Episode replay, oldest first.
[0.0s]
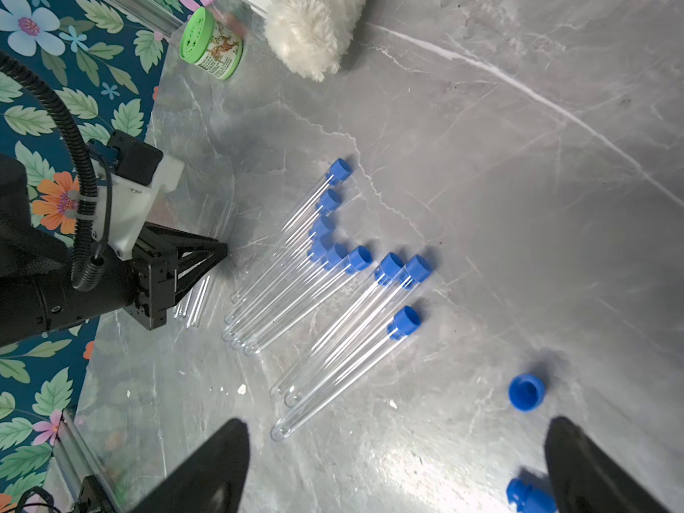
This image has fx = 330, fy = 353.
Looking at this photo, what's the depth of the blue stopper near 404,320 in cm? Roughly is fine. 21 cm
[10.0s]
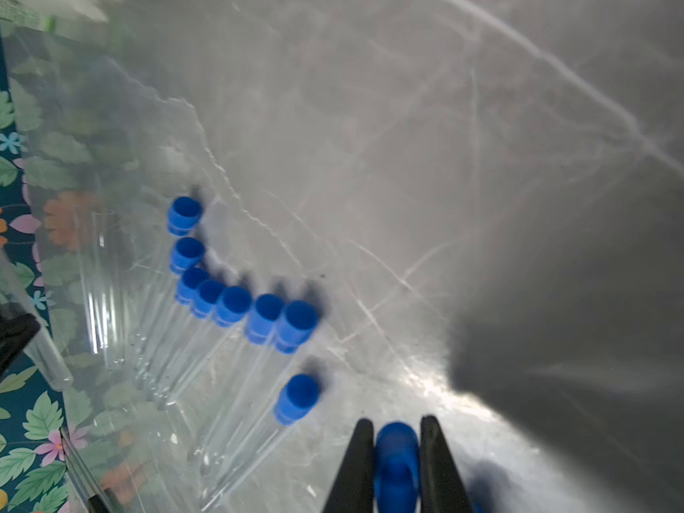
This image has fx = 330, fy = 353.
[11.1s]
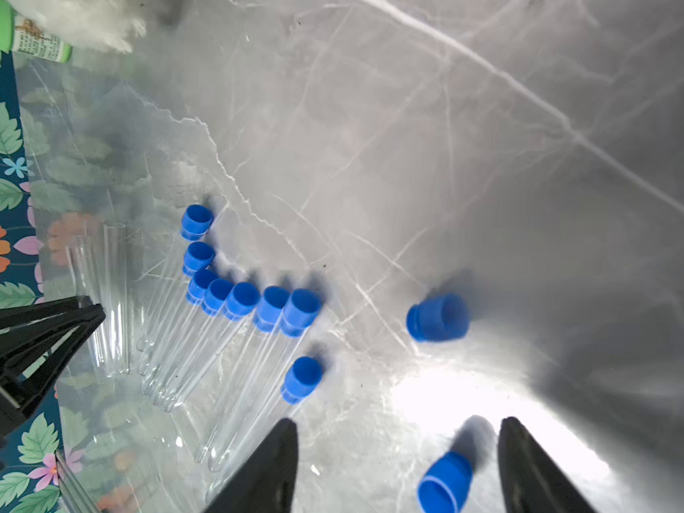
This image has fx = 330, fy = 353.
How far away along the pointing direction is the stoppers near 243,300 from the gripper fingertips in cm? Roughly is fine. 9 cm
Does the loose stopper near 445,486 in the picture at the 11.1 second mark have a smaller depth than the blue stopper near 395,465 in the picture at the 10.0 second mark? no
